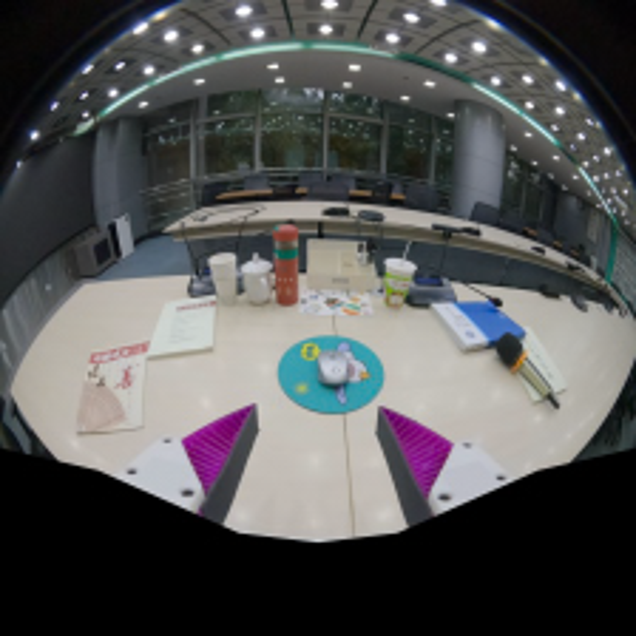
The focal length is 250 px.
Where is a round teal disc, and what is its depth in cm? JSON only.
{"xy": [299, 367], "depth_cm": 51.4}
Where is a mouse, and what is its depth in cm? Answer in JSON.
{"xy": [333, 364], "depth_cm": 47.9}
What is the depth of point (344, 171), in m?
4.652
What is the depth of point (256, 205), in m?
2.235
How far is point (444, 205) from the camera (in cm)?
517.4
